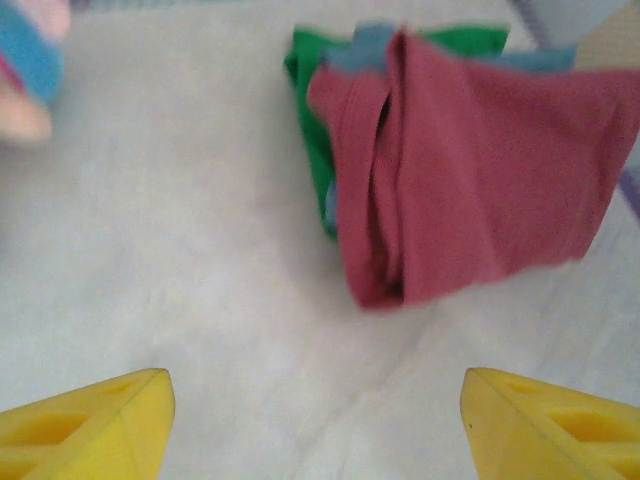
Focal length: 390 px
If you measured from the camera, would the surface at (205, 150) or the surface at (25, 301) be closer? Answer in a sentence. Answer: It's the surface at (25, 301).
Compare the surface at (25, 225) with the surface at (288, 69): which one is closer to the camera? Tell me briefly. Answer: The surface at (25, 225), by the look of it.
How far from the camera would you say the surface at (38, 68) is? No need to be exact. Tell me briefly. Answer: 0.21m or so.
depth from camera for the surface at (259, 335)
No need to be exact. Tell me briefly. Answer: Close to 0.26m.
